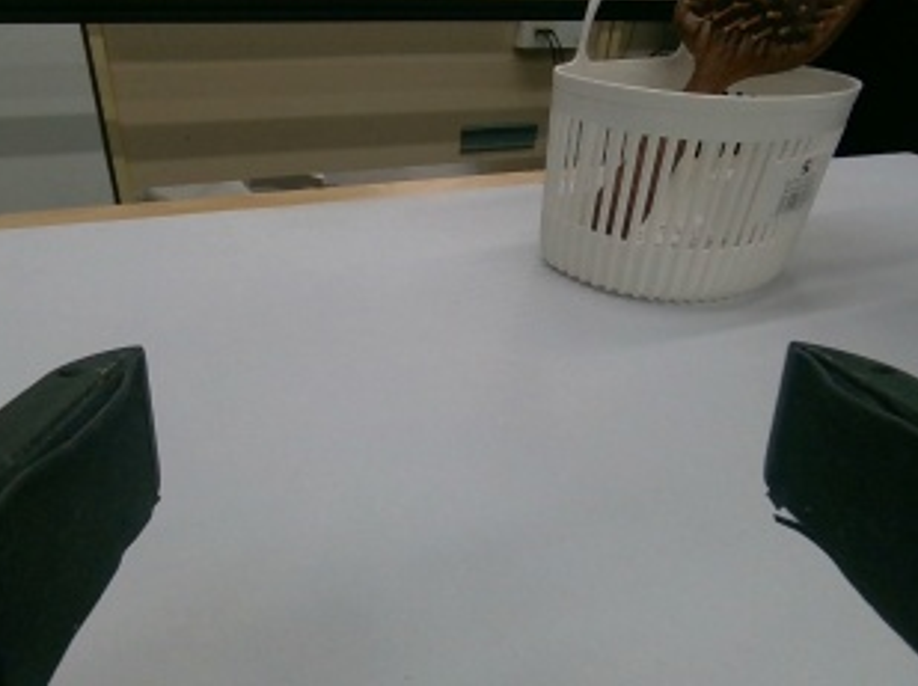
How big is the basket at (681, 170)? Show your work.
Real span ~ 13.0 cm
Opposite edges: (548, 159), (816, 195)
Span in the image = sqrt((816 - 548)**2 + (195 - 159)**2) = 270 px
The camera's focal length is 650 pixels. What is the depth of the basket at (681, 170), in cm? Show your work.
Distance from the camera = focal length * real span / span in the image = 650 * 13.0 / 270 = 31.3 cm
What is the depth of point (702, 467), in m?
0.219
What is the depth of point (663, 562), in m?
0.184
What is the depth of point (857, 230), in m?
0.424
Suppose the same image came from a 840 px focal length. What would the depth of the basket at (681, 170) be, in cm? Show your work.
Distance from the camera = focal length * real span / span in the image = 840 * 13.0 / 270 = 40.4 cm
